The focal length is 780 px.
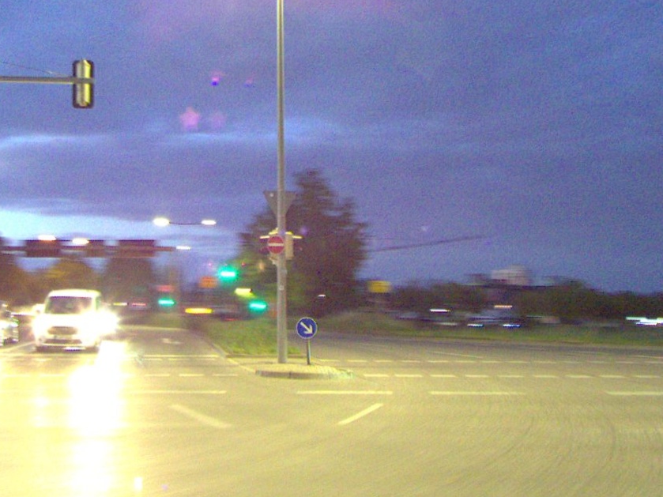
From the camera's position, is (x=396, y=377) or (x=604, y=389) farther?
(x=396, y=377)

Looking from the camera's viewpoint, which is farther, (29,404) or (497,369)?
(497,369)

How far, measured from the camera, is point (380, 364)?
18652 millimetres

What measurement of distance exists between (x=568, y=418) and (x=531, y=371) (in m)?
6.93

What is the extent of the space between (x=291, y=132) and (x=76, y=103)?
196 inches

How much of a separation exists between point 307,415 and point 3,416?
4.02 m

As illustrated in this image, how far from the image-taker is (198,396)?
38.9 ft

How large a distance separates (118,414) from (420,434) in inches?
152

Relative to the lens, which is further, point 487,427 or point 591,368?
point 591,368

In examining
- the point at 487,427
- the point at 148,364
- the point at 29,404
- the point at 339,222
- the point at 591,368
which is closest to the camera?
the point at 487,427

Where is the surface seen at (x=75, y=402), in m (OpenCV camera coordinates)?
(-3.72, 2.16, 10.82)

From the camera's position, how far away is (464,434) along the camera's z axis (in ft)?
30.2

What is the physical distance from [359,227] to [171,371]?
138 ft

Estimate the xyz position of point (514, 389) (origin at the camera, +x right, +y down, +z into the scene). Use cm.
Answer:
(301, 230, 1386)

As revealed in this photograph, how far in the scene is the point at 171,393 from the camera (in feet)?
39.8

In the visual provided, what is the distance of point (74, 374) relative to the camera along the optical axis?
586 inches

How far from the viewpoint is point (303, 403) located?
37.3ft

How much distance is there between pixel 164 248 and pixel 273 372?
188 feet

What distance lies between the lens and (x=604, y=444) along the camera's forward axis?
9.03 metres

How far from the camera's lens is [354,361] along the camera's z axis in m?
19.6

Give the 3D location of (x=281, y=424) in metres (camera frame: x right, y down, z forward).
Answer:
(-0.62, 2.08, 9.54)

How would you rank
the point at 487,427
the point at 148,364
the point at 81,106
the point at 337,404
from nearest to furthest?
the point at 487,427 < the point at 337,404 < the point at 81,106 < the point at 148,364

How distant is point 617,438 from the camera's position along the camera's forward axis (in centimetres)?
930
